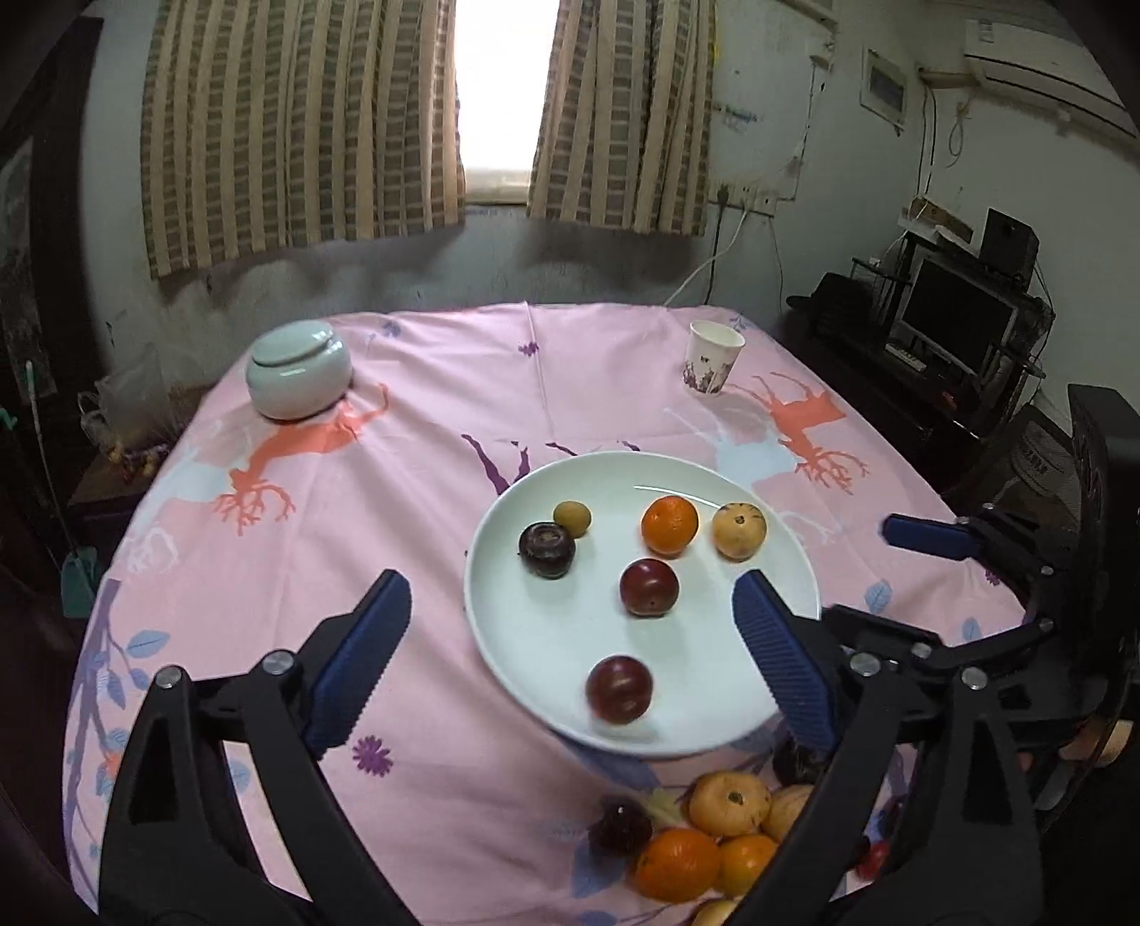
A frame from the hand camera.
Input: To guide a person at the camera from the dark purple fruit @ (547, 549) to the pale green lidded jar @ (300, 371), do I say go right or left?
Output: left
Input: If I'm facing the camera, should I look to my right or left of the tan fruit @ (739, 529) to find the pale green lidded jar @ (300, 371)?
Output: right
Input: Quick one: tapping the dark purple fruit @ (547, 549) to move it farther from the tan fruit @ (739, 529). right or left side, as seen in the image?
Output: right
